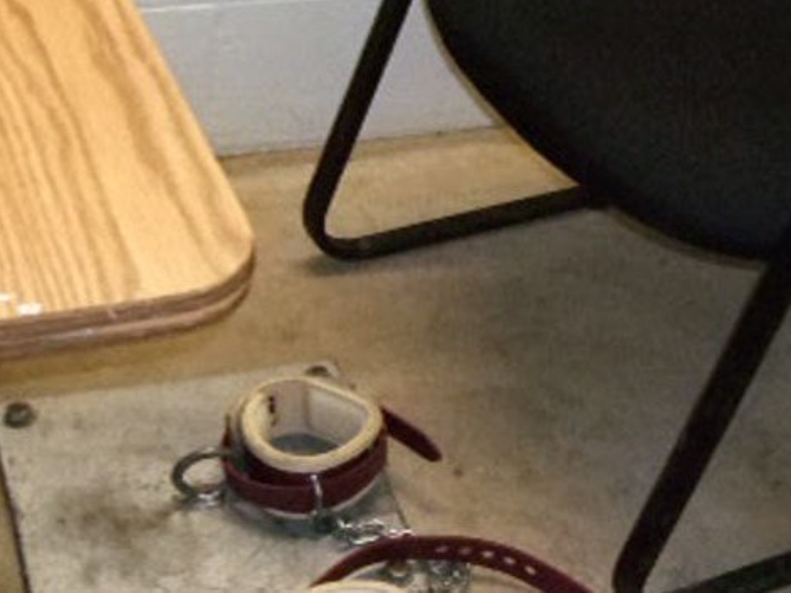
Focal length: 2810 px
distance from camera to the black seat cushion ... 6 ft
